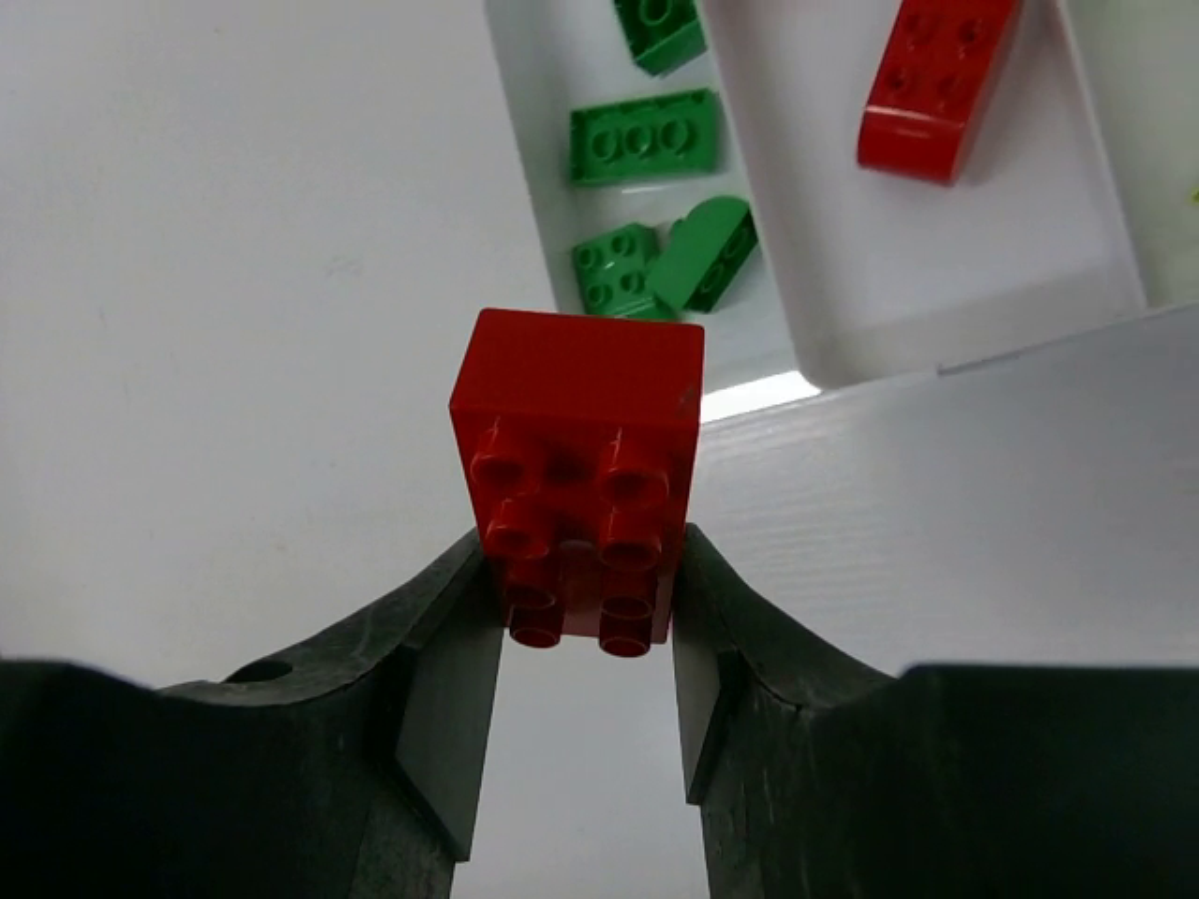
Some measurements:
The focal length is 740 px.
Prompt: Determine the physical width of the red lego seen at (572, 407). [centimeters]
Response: about 3.0 centimetres

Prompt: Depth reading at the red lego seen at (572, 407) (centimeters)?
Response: about 9.1 centimetres

